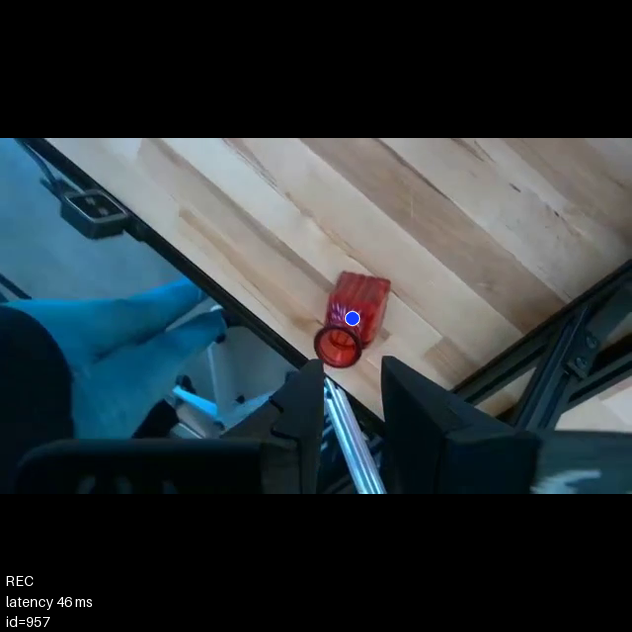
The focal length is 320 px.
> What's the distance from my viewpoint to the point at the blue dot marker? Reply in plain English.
About 10.3 in.
